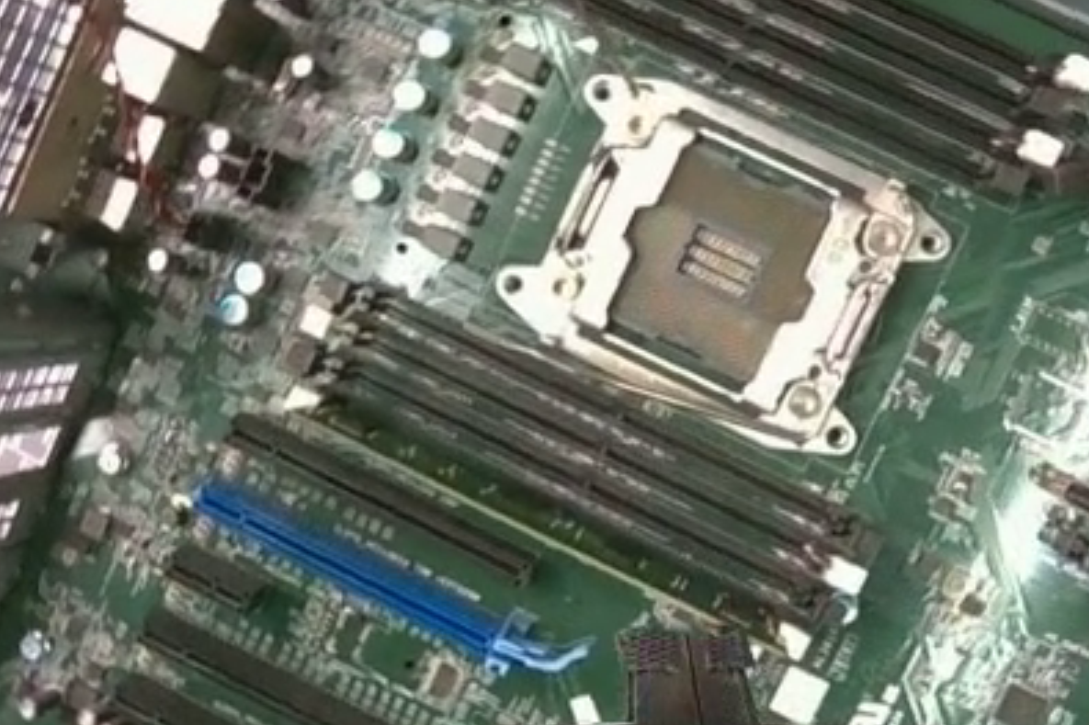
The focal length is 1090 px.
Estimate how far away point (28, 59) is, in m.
0.249
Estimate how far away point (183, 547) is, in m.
0.297
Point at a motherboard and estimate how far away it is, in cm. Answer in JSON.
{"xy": [624, 277], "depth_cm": 28.5}
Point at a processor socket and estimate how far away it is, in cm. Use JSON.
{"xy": [723, 263], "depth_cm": 28.4}
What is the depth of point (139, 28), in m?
0.270
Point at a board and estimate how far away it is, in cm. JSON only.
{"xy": [1029, 354], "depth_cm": 28.0}
